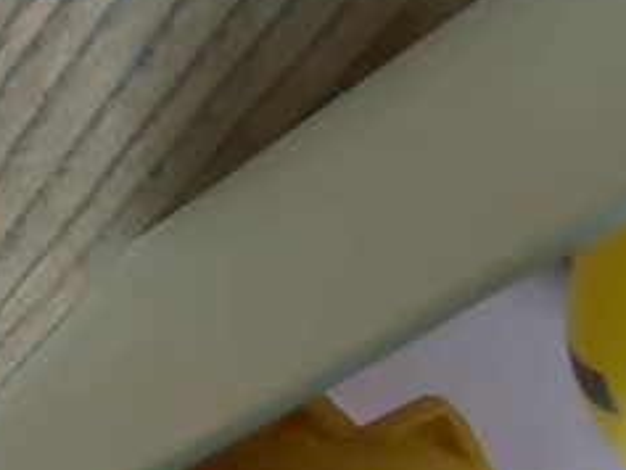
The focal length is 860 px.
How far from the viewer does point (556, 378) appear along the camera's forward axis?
0.150 metres

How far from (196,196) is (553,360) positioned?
0.068 m

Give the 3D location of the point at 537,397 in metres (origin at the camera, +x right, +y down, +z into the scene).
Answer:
(0.040, 0.029, 0.152)

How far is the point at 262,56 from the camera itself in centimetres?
13.6

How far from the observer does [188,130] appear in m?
0.144

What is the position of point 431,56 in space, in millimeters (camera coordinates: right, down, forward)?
(17, -25, 119)

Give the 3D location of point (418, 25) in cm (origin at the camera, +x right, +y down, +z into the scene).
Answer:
(1.6, -3.2, 12.9)

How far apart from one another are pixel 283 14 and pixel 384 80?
0.020 m

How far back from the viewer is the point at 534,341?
14.8 cm

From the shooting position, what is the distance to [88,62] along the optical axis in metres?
0.143

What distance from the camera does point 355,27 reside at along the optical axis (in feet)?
0.431

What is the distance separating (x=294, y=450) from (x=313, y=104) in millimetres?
72

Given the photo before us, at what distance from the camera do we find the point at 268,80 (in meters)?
0.137

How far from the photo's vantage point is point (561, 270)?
14.1cm

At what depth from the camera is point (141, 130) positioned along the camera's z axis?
146 millimetres
